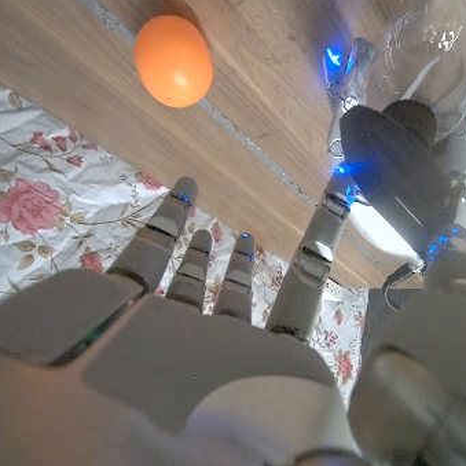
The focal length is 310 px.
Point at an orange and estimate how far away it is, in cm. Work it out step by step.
Position in the image: (172, 55)
Edge pixels: (138, 72), (208, 49)
Span in pixels = sqrt((208 - 138)^2 + (72 - 49)^2) = 74 px
Real span ≈ 6.9 cm
Depth = focal length * real span / span in pixels = 310 * 6.9 / 74 = 28.9 cm
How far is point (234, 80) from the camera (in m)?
0.357
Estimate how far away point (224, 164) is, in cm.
51.2
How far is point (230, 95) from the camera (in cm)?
37.9
